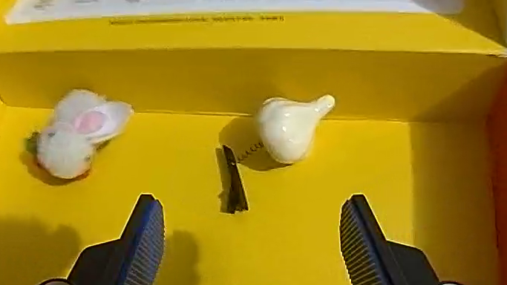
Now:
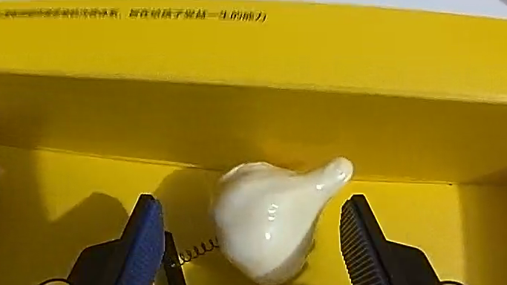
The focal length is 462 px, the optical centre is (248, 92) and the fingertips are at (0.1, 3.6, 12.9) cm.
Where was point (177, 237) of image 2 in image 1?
[233, 147]
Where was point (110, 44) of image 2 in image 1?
[201, 33]
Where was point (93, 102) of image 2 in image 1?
[190, 64]
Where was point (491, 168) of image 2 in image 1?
[424, 105]
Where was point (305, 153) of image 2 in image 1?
[308, 93]
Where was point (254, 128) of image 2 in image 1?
[277, 74]
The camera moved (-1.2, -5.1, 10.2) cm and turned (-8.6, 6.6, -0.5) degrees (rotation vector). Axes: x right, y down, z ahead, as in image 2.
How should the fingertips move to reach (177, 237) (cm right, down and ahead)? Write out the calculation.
Same point in image 1: (233, 147)
Lens distortion: small
With the camera's turn undone = (233, 147) rotated by (8.6, -6.6, 0.5) degrees = (179, 77)
Parallax in y = 77 - 237 = -160 px
Pixels from centre = 77 - 92 = -15 px
Depth = (focal length * move down - pixels from centre * move ahead) / parallax = (462 * (-5.1) - (-15) * 10.2) / (-160) = (-2356.2 - (-153)) / (-160) = -2203.2 / (-160) = 13.8 cm
Right of the camera ~ -2.2 cm
Down from the camera ~ 4.5 cm
Offset = (right, down, depth) - fingertips = (-2.2, 4.5, 13.8) - (0.1, 3.6, 12.9) = (-2.3, 0.9, 0.9) cm
Would the fingertips close on that exact spot? maybe
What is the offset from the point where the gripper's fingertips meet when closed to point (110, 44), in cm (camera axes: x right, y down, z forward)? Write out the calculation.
Same point in image 1: (201, 33)
Lens distortion: small
With the camera's turn undone = (201, 33) rotated by (8.6, -6.6, 0.5) degrees = (145, -42)
Parallax in y = -42 - 44 = -86 px
Pixels from centre = -42 - 92 = -134 px
Depth = (focal length * move down - pixels from centre * move ahead) / parallax = (462 * (-5.1) - (-134) * 10.2) / (-86) = (-2356.2 - (-1366.8)) / (-86) = -989.4 / (-86) = 11.5 cm
Right of the camera ~ -3.6 cm
Down from the camera ~ -1.3 cm
Offset = (right, down, depth) - fingertips = (-3.6, -1.3, 11.5) - (0.1, 3.6, 12.9) = (-3.7, -4.9, -1.4) cm
Would the fingertips close on that exact spot? no
